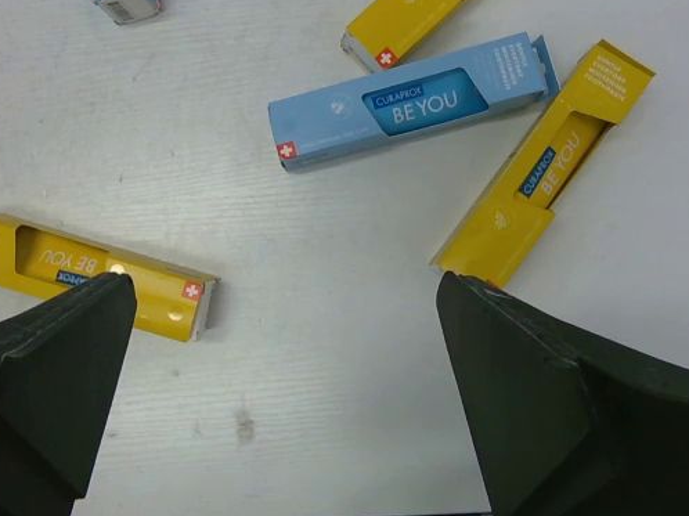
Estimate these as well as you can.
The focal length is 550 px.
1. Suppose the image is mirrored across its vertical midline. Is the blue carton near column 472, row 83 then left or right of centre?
Left.
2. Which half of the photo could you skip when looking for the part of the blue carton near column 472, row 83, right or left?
Left.
